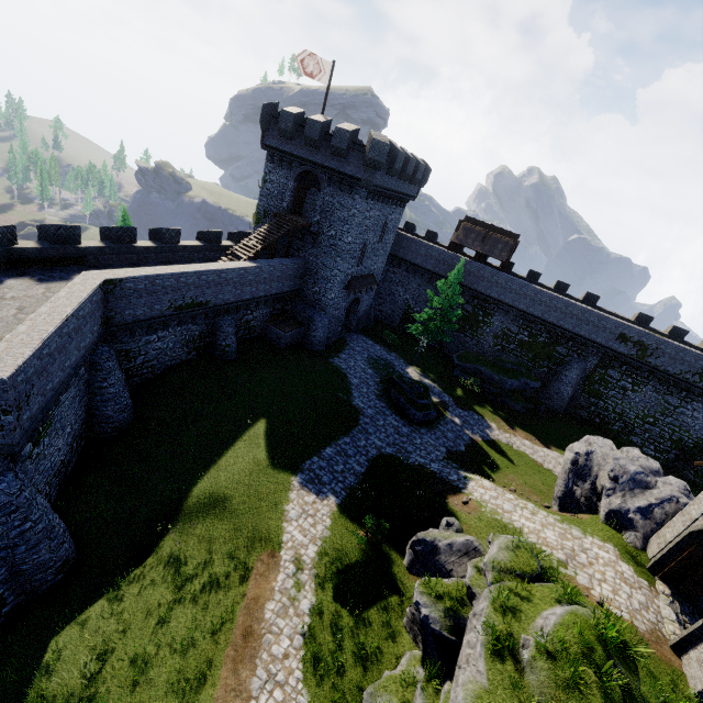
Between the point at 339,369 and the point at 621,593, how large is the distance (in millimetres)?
20951

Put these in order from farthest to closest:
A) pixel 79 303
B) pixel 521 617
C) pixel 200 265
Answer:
pixel 200 265 → pixel 79 303 → pixel 521 617

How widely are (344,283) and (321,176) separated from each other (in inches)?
345

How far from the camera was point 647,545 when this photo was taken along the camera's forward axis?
15.7 m

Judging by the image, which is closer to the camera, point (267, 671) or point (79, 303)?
point (267, 671)

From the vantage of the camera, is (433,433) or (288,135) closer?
(433,433)

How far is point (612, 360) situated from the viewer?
33688 millimetres

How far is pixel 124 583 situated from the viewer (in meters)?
13.9

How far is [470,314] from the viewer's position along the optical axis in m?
38.9

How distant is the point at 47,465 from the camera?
579 inches

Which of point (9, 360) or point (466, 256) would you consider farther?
point (466, 256)

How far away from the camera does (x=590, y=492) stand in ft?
60.0

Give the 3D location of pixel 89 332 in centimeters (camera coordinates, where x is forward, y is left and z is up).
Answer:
(1565, 1166, 86)

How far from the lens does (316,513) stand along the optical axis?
55.2 ft

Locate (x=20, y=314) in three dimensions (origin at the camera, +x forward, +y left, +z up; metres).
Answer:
(14.02, 13.21, 1.47)

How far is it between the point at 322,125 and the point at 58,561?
28.8 metres

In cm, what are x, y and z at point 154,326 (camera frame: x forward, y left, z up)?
(2077, 1165, 146)

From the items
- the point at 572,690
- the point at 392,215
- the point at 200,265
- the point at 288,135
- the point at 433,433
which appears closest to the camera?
the point at 572,690

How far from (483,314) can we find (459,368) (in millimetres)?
7184

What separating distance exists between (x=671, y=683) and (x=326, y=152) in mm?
31946

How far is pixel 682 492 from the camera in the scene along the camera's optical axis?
679 inches

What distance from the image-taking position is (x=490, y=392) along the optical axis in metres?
33.5

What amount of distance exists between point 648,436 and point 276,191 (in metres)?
41.6
